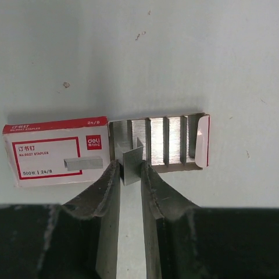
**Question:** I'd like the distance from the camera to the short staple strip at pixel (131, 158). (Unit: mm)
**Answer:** approximately 141 mm

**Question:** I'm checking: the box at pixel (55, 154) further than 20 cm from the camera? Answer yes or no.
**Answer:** no

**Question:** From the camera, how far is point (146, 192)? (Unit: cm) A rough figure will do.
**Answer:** approximately 10 cm

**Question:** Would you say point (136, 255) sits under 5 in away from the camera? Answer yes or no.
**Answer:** no

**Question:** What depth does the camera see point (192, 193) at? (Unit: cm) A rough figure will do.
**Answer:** approximately 18 cm

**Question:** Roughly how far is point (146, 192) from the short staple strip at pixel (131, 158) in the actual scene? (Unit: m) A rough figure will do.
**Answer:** approximately 0.05 m

